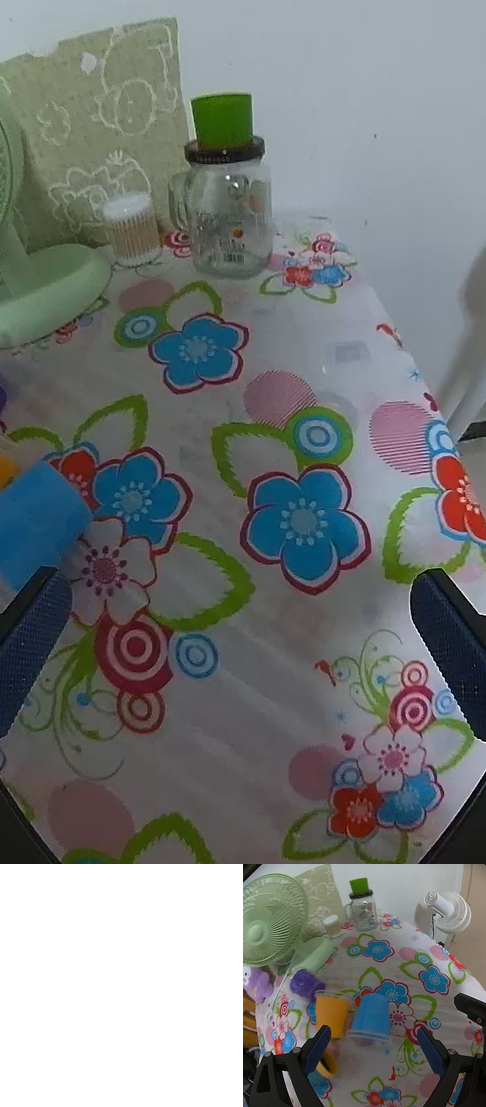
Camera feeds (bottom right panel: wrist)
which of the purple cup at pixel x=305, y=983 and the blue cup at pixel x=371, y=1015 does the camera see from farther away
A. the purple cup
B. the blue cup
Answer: A
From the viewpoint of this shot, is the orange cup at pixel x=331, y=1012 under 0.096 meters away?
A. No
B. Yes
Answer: A
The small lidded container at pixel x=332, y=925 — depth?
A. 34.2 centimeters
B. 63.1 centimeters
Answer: A
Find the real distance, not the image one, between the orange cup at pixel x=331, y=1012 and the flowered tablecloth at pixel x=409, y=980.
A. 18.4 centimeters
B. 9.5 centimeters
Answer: A
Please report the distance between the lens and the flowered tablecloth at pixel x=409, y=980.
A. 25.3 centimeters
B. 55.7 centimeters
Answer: A
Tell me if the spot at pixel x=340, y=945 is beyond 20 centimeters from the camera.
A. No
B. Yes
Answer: B
